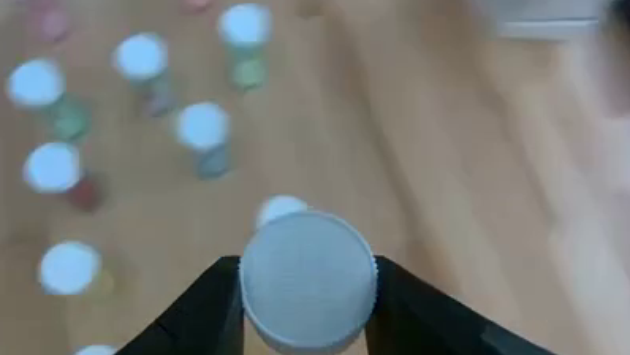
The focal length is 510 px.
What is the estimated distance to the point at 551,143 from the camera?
0.414 m

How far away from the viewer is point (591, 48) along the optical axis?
0.446 metres

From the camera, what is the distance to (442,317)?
8.0cm

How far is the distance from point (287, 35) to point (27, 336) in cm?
27.5

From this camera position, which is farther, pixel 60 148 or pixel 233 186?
pixel 233 186

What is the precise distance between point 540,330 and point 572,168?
126mm

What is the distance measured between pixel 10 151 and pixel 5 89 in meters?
0.053

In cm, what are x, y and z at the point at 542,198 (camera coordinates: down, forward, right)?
(1.6, 39.9, 16.7)

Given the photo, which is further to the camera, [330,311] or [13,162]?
[13,162]

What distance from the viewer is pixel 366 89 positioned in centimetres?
41.3

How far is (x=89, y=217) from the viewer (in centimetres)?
31.3

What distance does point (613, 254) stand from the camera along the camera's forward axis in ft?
1.284

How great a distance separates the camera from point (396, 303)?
3.57 inches

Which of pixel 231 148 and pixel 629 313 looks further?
pixel 629 313

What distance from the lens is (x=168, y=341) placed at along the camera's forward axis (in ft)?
0.219

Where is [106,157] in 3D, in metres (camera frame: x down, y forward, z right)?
(-0.013, 0.327, -0.137)

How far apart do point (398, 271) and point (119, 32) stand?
322 mm

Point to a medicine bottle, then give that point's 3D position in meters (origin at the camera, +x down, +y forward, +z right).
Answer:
(307,282), at (0.020, 0.096, -0.002)
